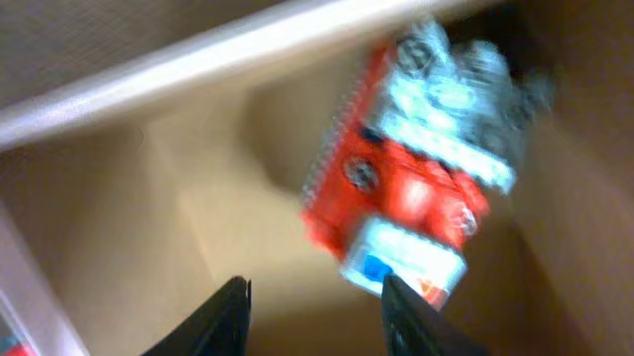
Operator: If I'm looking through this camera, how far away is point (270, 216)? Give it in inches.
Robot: 7
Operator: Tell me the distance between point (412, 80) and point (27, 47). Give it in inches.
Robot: 8
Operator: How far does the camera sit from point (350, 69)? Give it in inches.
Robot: 6
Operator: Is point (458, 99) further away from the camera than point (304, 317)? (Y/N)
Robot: N
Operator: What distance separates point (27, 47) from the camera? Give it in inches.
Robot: 7
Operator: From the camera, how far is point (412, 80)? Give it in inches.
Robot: 4
